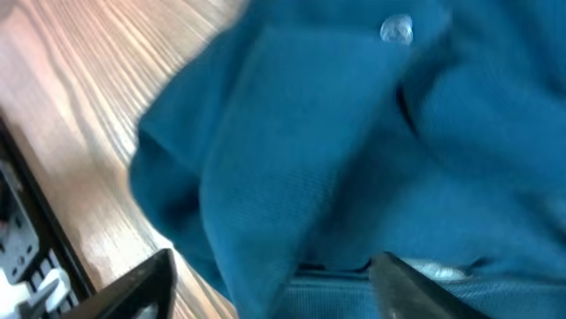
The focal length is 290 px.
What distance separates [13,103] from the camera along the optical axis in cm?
35.5

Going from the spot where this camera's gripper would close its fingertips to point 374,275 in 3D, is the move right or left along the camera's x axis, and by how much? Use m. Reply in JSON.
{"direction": "right", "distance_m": 0.031}

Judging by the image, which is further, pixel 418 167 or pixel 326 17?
pixel 326 17

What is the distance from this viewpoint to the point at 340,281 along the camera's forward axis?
6.48 inches

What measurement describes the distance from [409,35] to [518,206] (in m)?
0.11

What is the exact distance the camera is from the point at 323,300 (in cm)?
16.3

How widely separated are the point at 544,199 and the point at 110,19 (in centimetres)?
37.7

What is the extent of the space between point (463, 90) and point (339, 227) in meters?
0.10

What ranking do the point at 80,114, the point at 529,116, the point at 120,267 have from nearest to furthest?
the point at 529,116 < the point at 120,267 < the point at 80,114

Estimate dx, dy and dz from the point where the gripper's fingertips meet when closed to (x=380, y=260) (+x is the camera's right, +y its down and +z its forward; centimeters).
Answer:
(3.2, -0.3, -0.5)

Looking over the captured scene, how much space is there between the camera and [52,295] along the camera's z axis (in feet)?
0.88

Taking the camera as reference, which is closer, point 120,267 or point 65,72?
point 120,267

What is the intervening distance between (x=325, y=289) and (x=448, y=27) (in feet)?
0.54

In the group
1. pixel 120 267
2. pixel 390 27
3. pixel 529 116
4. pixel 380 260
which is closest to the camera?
pixel 380 260

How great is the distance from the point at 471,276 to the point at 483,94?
9.9 centimetres

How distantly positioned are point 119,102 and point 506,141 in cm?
30.7

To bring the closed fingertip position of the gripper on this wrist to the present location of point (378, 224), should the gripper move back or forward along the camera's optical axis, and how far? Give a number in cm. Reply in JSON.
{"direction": "forward", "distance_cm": 7.4}

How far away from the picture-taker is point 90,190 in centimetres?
28.9

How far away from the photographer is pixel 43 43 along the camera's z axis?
33.5 centimetres

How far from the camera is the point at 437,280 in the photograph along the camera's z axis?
15.8cm

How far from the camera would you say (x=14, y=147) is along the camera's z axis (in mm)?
343

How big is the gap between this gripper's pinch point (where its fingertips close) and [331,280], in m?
0.08

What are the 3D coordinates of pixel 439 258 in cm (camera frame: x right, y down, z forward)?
(8.8, 5.5, 15.8)

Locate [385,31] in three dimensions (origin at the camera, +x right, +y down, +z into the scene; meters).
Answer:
(0.065, -0.079, 0.178)

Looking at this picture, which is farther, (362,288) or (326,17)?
(326,17)

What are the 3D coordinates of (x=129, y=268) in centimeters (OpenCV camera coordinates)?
(-13.9, 10.0, 26.2)

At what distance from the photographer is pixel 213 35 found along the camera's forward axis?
23.7 centimetres
